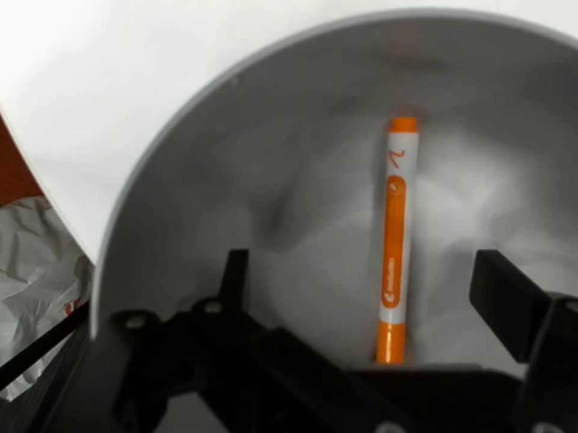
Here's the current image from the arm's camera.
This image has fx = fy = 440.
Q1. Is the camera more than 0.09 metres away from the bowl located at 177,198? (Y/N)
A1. Y.

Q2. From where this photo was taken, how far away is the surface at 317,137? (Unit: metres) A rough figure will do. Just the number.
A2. 0.15

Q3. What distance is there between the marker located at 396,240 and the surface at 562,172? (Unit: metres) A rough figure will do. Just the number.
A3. 0.06

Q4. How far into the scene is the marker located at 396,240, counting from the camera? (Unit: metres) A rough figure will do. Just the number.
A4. 0.16

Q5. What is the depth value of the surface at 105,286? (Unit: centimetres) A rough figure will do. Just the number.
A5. 12

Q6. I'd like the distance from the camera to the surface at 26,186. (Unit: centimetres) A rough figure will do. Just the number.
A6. 97

